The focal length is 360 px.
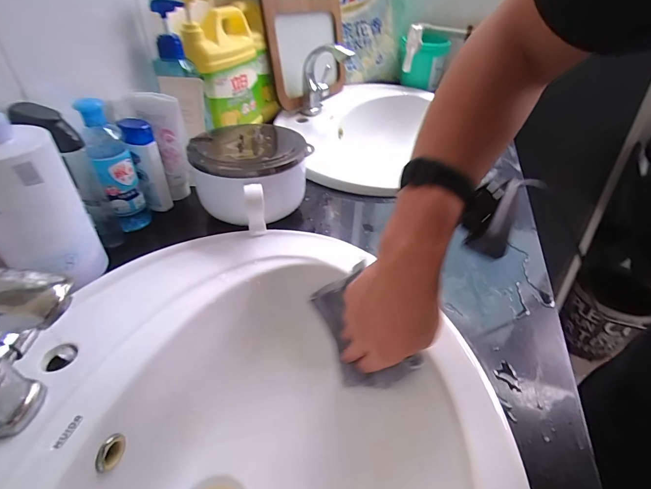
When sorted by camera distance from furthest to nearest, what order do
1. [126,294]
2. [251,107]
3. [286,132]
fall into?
[251,107] → [286,132] → [126,294]

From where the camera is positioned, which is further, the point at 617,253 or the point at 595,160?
the point at 617,253

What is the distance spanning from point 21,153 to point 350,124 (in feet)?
2.13

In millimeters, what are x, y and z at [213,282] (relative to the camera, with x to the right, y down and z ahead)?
(-127, 43, 415)

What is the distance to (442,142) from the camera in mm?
308

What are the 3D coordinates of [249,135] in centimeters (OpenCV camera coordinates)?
(-10.0, -14.5, 47.9)

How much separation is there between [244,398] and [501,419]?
0.877 ft

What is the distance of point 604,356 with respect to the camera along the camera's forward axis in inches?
45.60

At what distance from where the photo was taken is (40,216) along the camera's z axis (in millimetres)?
339

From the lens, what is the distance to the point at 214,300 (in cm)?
40.0

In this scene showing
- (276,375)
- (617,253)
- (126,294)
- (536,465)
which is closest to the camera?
(536,465)

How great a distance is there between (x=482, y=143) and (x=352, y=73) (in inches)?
29.12

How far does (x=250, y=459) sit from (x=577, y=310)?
3.794 feet

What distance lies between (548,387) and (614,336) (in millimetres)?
1045

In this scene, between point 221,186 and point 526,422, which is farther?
point 221,186

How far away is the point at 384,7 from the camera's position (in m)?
0.92

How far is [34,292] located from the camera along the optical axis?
0.22 metres

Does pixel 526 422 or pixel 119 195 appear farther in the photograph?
pixel 119 195

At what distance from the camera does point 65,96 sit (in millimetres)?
557

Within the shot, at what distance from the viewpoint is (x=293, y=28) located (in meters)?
0.77

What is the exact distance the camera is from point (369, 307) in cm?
31.0

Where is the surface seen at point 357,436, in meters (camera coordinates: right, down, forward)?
(0.035, 0.205, 0.392)

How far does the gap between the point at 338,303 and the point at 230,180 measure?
0.642ft
